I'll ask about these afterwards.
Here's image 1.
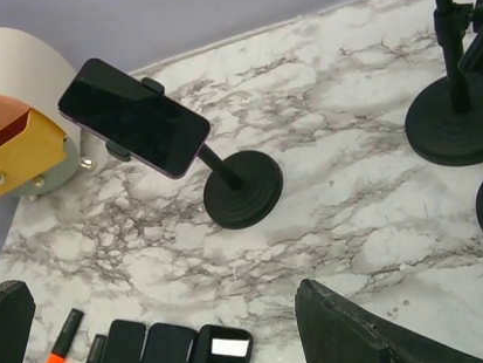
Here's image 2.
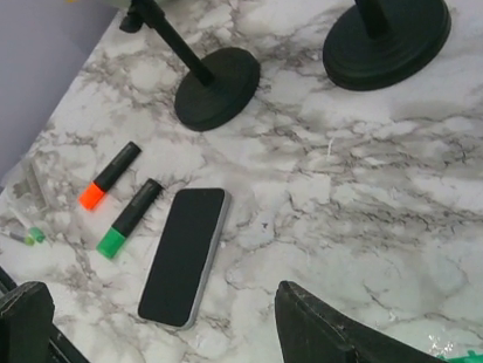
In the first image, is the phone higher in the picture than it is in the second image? yes
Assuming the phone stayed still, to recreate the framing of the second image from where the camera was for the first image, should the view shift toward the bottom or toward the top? toward the top
